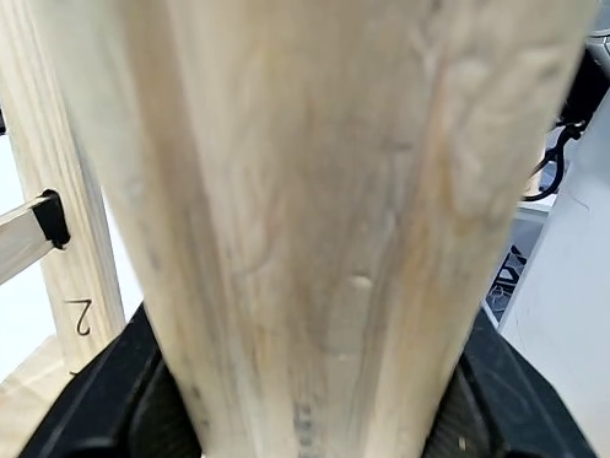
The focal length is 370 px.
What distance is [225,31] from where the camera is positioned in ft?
0.119

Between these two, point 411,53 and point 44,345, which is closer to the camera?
point 411,53

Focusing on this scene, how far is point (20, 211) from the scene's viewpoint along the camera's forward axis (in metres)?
0.190

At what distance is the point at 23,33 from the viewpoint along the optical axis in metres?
0.159

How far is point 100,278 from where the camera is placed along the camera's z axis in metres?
0.230

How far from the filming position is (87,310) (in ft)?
0.791

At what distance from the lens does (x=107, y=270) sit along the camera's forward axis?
9.06 inches

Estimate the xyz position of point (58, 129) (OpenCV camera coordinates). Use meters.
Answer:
(-0.114, -0.046, 0.179)

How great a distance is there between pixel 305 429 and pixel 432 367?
0.079ft

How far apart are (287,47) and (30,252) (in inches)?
8.29

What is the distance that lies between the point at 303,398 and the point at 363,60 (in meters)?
0.049

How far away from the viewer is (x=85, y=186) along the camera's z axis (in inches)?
7.93

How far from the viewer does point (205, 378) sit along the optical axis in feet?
0.195

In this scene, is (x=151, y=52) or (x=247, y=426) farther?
(x=247, y=426)

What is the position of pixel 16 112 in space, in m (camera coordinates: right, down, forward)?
(-0.127, -0.051, 0.172)

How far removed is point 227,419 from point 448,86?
6.0 centimetres

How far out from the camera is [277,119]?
39 mm

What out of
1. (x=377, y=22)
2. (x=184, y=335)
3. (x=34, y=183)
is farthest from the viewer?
(x=34, y=183)

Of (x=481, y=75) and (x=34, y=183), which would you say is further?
(x=34, y=183)

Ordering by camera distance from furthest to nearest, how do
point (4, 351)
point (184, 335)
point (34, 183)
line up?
point (4, 351) > point (34, 183) > point (184, 335)

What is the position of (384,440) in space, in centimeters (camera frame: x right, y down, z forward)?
(1.4, 3.7, 6.3)
